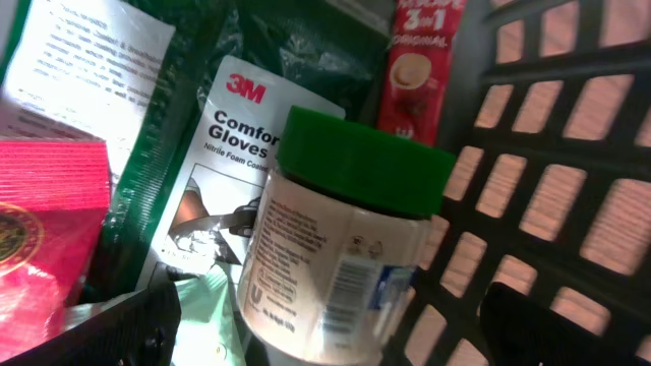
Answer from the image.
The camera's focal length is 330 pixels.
To reach the crinkled red snack packet seen at (428,18) starting at the dark green packet seen at (295,37), which would be the wrong way to move in the image, left or right? Format: JSON
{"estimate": "left"}

If the dark green packet seen at (295,37) drifted to the right in the image and the crinkled red snack packet seen at (428,18) didn't move, would the two get closer horizontally? Format: JSON
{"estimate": "yes"}

If the only one of the crinkled red snack packet seen at (428,18) and the seasoning jar left unmoved is the one nearest the lens, is the seasoning jar left unmoved? Format: JSON
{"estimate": "yes"}

Would a student be correct in claiming the camera is closer to the crinkled red snack packet seen at (428,18) than to the seasoning jar? Format: JSON
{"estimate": "no"}

